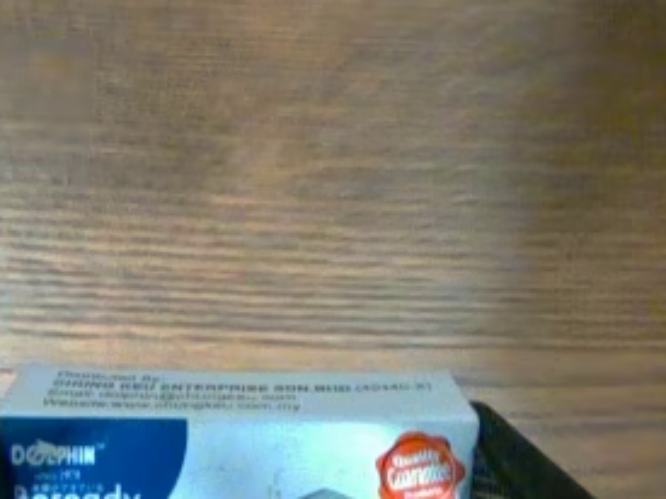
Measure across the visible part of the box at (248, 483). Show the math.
Real size ≈ 4.8 cm
Opposite edges: (10, 483), (468, 483)
Apparent size = 468 - 10 = 458 px
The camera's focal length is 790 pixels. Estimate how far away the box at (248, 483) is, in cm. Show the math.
Depth = focal length * real size / apparent size = 790 * 4.8 / 458 = 8.3 cm
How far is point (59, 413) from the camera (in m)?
0.082
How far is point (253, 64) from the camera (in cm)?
12.9
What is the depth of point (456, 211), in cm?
13.4
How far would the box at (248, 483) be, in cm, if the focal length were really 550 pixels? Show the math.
Depth = focal length * real size / apparent size = 550 * 4.8 / 458 = 5.8 cm
